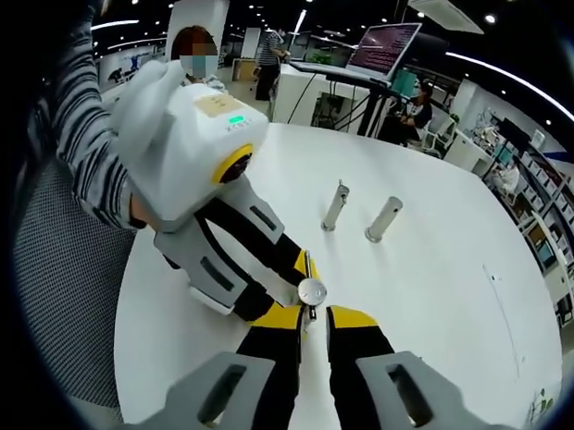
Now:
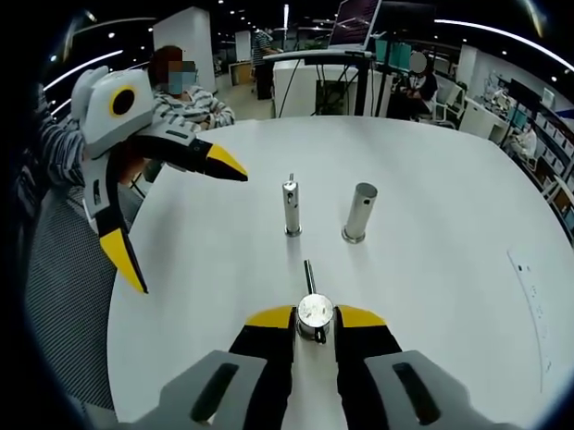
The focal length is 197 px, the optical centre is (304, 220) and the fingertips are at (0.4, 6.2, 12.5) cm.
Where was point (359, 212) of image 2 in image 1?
[385, 218]
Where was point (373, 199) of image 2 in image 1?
[400, 209]
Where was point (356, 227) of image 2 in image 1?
[379, 230]
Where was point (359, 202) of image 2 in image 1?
[388, 210]
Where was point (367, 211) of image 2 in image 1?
[391, 218]
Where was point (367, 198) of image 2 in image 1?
[396, 207]
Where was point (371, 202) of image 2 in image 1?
[397, 212]
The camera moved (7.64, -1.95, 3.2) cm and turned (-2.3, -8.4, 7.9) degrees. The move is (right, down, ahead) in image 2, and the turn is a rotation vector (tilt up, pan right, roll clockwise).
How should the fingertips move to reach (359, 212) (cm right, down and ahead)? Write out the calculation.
In image 1: (385, 218)
Lens distortion: too large to triangulate
Depth by eye ≈ 16.9 cm
Right of the camera = (x - centre x) * depth / focal length = (359 - 304) * 16.9 / 197 = 4.7 cm
Down from the camera = (y - centre y) * depth / focal length = (212 - 220) * 16.9 / 197 = -0.7 cm
Offset = (right, down, depth) - fingertips = (4.7, -0.7, 16.9) - (0.4, 6.2, 12.5) = (4.3, -6.9, 4.4) cm
If I closed now, would that point be between the fingertips? no
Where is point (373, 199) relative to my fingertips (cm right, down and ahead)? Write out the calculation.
In image 1: (400, 209)
Lens distortion: too large to triangulate
Depth by eye ≈ 15.5 cm
Right of the camera ≈ 5.7 cm
Down from the camera ≈ -1.8 cm
Offset = (right, down, depth) - fingertips = (5.7, -1.8, 15.5) - (0.4, 6.2, 12.5) = (5.3, -8.0, 3.0) cm
If I closed now, would that point be between the fingertips? no
